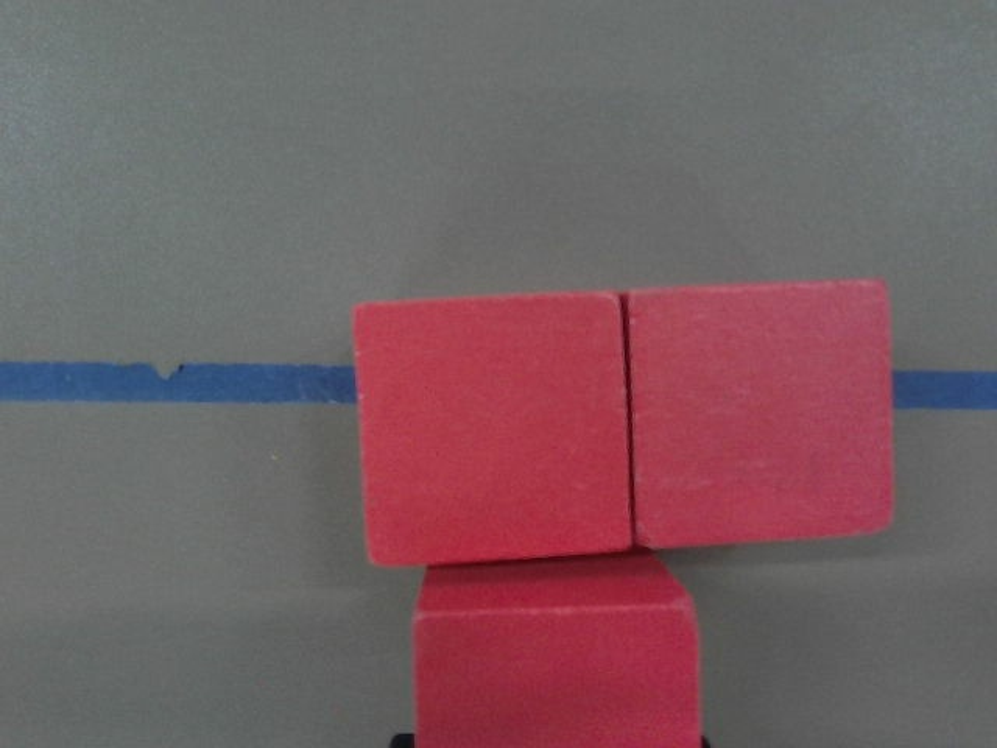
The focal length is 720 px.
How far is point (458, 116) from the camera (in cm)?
18.2
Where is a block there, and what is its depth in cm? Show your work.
Position in the image: (552, 653)
Endpoints: (415, 649), (697, 649)
Apparent size = 697 - 415 = 282 px
Physical size ≈ 5.0 cm
Distance from the camera = focal length · physical size / apparent size = 720 · 5.0 / 282 = 12.8 cm
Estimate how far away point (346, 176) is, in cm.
18.2
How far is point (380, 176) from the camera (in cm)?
18.2
